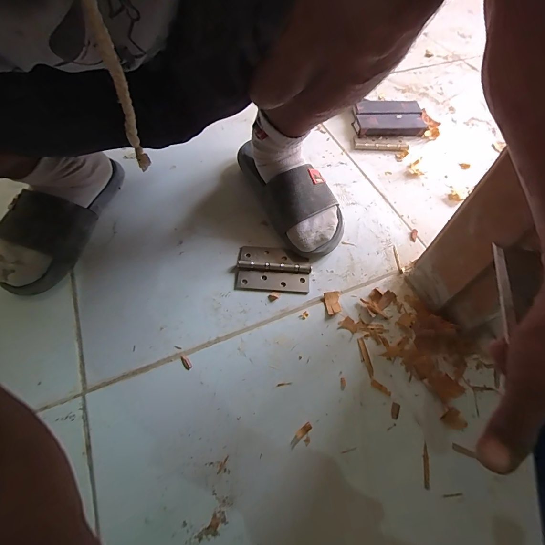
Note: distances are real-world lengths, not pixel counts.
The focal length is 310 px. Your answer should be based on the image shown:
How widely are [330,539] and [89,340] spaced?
13.35 inches

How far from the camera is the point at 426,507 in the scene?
0.302m

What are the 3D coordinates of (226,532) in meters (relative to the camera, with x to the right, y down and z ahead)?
(-0.042, 0.241, 0.287)

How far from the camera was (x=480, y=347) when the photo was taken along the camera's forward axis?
0.392m

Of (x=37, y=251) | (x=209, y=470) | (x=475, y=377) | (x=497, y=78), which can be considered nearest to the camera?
(x=497, y=78)

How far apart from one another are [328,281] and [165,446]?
0.922 ft

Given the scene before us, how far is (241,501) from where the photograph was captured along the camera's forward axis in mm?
299

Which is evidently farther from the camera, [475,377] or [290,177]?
[290,177]

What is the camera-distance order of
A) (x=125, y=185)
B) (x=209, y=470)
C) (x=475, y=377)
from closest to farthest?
1. (x=209, y=470)
2. (x=475, y=377)
3. (x=125, y=185)

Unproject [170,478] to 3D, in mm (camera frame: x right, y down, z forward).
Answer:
(-101, 205, 307)

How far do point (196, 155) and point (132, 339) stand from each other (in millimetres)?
364

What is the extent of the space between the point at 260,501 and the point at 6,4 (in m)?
0.397

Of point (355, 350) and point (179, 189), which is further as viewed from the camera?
point (179, 189)

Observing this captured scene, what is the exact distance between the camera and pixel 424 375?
14.51 inches

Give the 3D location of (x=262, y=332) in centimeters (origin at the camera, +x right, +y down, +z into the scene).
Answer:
(-1.3, 7.7, 39.5)

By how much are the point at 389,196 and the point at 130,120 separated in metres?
0.461

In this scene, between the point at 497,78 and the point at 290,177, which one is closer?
the point at 497,78

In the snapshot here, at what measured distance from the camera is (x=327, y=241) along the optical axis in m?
0.443

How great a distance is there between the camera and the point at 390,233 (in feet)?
1.617

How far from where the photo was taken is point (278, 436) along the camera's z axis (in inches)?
13.01

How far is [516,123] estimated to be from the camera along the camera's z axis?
0.640 feet

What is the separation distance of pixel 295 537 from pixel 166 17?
0.442 metres

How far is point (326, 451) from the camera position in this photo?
32.6 cm
